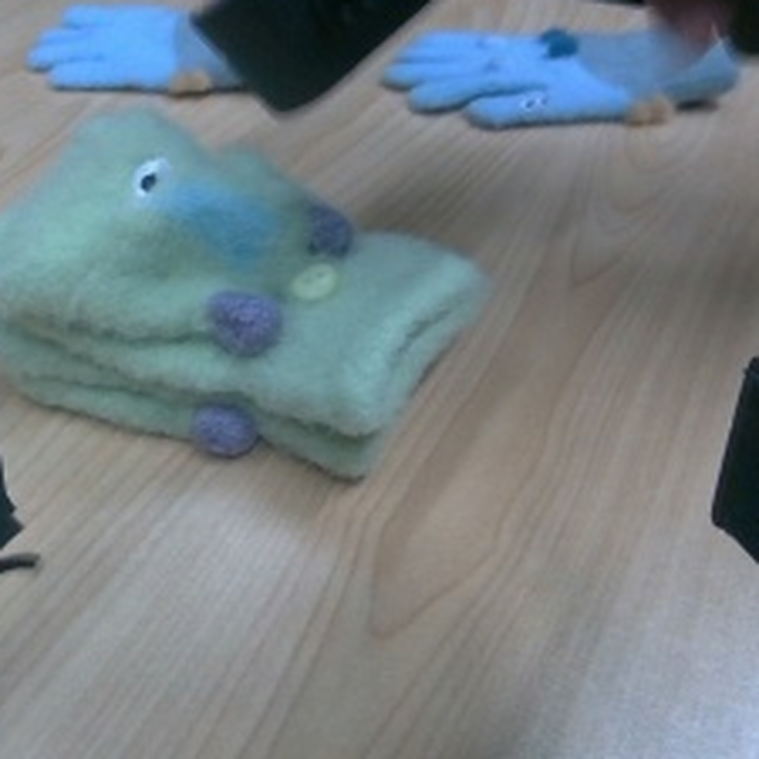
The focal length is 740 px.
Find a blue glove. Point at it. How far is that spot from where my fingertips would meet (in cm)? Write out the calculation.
Where the fingertips would meet: pixel (352, 403), depth: about 11.4 cm
Blue glove: pixel (554, 75), depth: about 30.0 cm
Forward = object depth - fingertip depth = 30.0 - 11.4 = 18.6 cm
Right of the fingertips: about 9.9 cm
Down from the fingertips: about -12.2 cm
Total distance = sqrt(forward^2 + right^2 + down^2) = sqrt(18.6^2 + 9.9^2 + (-12.2)^2) = 24.3 cm
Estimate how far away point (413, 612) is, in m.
0.148
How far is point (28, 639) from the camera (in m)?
0.146
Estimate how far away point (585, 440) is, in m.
0.178
